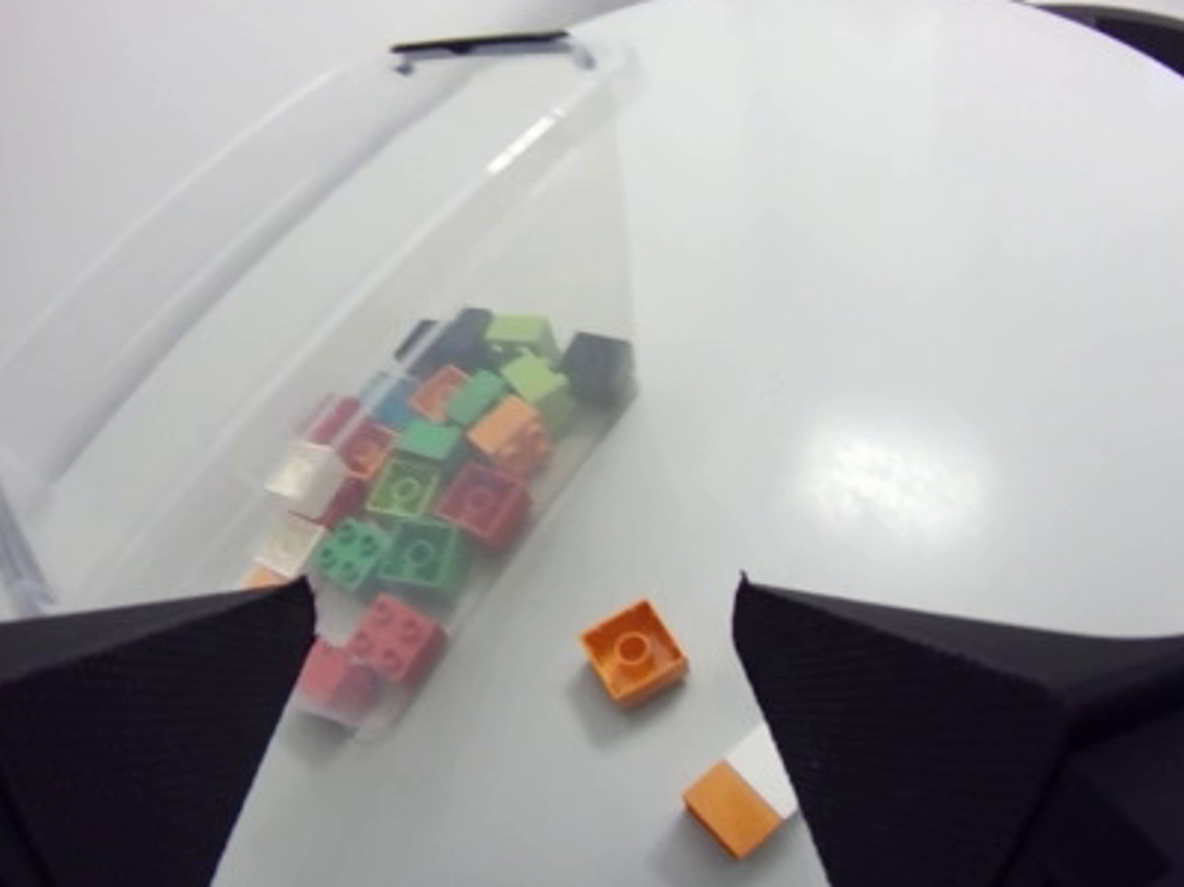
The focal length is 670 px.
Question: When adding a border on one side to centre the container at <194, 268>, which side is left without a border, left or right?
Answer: right

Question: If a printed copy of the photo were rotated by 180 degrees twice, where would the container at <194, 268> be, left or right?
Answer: left

